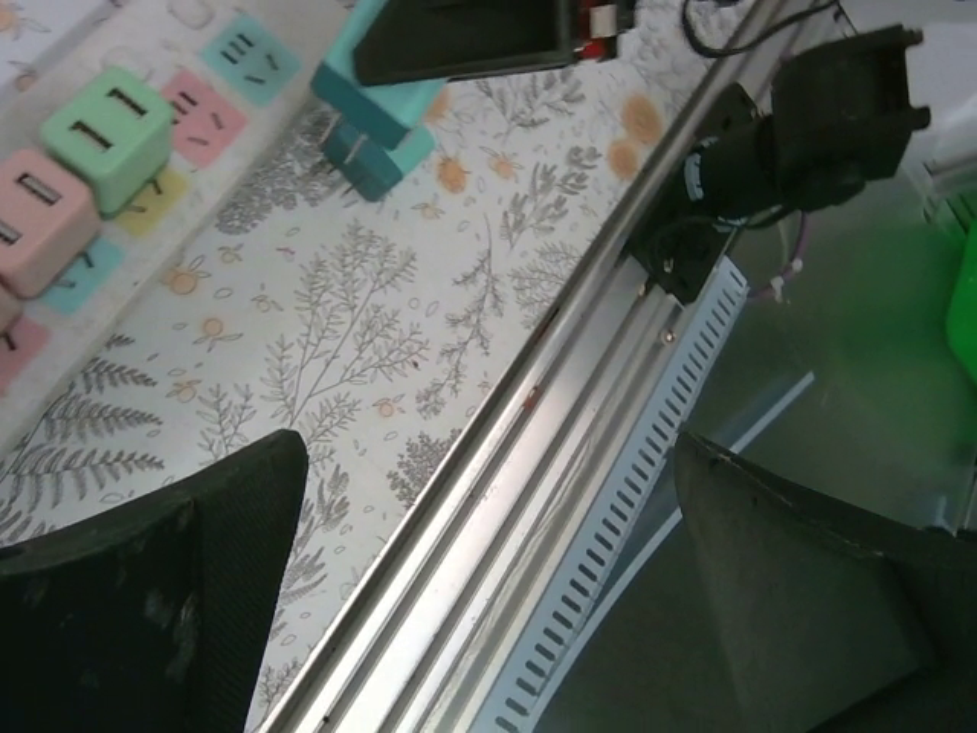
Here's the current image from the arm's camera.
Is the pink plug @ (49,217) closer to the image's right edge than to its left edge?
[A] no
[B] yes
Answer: A
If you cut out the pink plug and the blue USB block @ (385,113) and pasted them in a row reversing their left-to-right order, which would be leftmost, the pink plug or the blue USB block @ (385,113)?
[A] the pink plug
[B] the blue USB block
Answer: B
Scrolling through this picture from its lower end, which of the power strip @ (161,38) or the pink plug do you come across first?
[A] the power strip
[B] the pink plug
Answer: B
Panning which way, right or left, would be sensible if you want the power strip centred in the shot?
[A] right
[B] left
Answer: B
